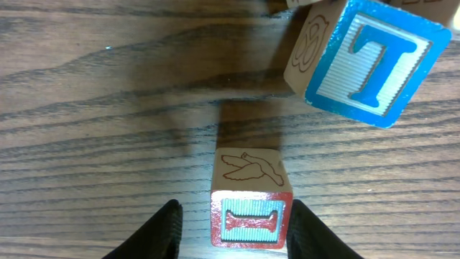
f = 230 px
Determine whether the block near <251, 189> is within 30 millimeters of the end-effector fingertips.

yep

